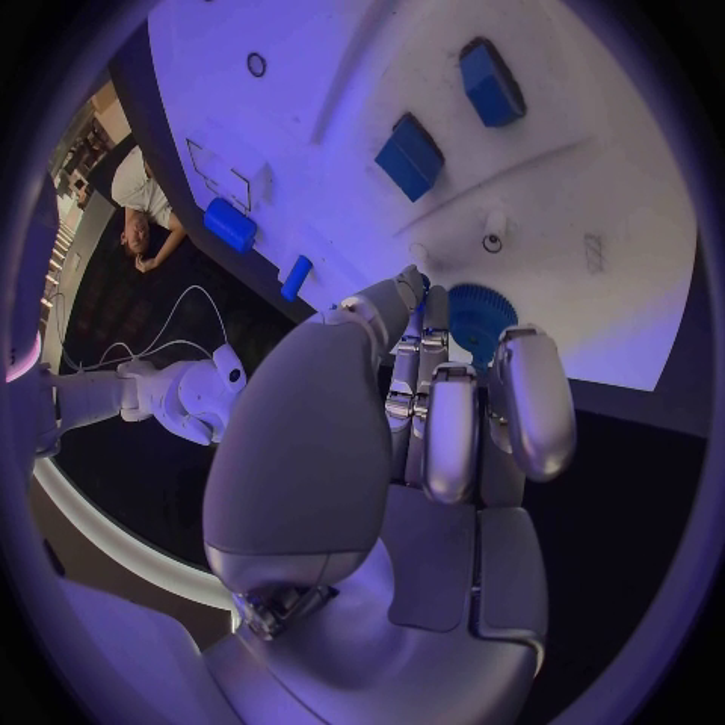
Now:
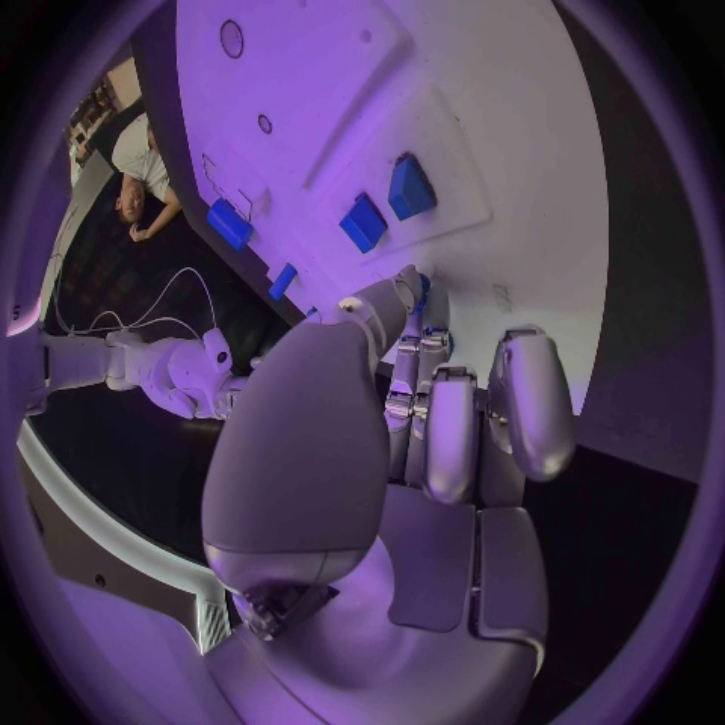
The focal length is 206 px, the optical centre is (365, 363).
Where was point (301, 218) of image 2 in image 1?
[312, 190]
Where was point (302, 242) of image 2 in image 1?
[316, 224]
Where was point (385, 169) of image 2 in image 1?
[443, 68]
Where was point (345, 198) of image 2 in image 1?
[376, 132]
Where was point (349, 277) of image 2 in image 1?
[380, 256]
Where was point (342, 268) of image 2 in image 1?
[370, 246]
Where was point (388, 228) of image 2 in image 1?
[446, 164]
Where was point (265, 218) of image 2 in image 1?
[268, 207]
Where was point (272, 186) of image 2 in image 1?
[273, 157]
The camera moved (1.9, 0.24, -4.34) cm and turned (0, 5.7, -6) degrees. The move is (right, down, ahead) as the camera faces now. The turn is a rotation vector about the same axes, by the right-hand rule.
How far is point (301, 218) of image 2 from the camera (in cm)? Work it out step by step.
Same point in image 1: (312, 190)
Lens distortion: too large to triangulate
Depth: about 16.4 cm
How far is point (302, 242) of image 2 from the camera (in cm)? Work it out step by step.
Same point in image 1: (316, 224)
Lens distortion: too large to triangulate
Depth: about 19.7 cm
